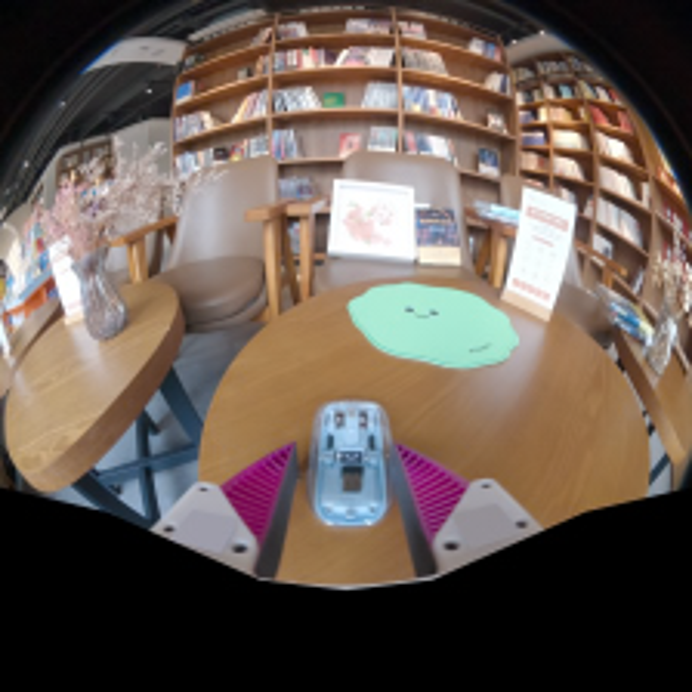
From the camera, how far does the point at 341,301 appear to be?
1.360 feet

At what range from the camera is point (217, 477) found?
0.182 m

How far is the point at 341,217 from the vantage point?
2.795 ft

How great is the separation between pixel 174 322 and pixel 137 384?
138 millimetres

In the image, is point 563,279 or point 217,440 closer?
point 217,440

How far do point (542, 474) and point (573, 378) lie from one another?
0.179m

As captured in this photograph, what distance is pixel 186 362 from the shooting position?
112.4 cm

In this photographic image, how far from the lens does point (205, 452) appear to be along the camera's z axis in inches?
7.84

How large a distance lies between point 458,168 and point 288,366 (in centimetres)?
195.1

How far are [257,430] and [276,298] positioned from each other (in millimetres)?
634

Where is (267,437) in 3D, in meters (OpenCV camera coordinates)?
(-0.068, 0.080, 0.218)

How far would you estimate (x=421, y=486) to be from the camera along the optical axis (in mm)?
108

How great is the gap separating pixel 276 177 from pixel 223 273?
446 millimetres

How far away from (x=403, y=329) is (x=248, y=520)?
304 mm

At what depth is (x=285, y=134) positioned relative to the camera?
1388mm

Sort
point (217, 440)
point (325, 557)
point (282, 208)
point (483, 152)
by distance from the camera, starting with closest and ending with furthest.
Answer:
point (325, 557), point (217, 440), point (282, 208), point (483, 152)

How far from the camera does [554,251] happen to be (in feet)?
1.084

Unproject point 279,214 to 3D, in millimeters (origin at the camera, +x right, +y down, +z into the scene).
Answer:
(-182, -356, 665)

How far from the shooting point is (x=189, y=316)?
63.6 centimetres

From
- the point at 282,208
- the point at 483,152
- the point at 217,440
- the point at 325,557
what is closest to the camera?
the point at 325,557

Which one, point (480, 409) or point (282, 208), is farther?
point (282, 208)

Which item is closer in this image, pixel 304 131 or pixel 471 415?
pixel 471 415

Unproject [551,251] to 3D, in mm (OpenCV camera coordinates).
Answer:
(347, -157, 336)
